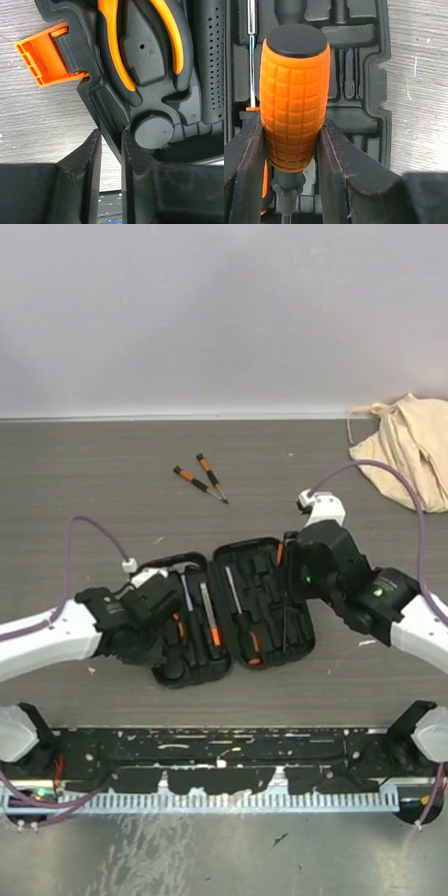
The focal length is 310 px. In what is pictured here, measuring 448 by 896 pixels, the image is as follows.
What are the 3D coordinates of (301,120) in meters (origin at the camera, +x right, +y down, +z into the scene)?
(-0.013, 0.003, 0.119)

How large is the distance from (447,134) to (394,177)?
0.219 meters

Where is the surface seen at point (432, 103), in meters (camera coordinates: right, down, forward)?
(0.083, -0.008, 0.281)

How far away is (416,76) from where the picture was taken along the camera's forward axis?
0.281 meters

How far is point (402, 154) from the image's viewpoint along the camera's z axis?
0.287 meters

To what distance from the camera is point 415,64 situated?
28.0 cm

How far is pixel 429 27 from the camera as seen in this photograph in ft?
0.906

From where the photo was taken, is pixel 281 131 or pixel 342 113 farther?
pixel 342 113

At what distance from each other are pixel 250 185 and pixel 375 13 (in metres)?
0.202

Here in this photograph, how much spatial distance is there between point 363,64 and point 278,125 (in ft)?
0.484

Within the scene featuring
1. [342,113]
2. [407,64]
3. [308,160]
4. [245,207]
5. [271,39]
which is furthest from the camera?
[407,64]

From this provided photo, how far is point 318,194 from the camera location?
0.277 meters

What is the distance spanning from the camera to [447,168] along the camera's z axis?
284mm

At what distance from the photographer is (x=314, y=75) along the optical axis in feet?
0.356

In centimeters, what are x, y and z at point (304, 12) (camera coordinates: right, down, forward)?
(-2.8, -8.8, 26.6)

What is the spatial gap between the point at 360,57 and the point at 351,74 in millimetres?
16

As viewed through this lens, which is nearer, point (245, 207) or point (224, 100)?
point (245, 207)

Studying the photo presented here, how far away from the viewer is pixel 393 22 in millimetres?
279

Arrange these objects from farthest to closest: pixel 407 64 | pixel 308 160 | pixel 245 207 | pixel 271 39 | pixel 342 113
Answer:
pixel 407 64, pixel 342 113, pixel 308 160, pixel 271 39, pixel 245 207

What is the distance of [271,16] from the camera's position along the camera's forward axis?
0.897ft

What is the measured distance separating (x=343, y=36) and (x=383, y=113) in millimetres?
71

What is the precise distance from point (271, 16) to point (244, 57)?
0.148 feet

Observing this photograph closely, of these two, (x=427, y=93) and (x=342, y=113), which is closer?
(x=342, y=113)
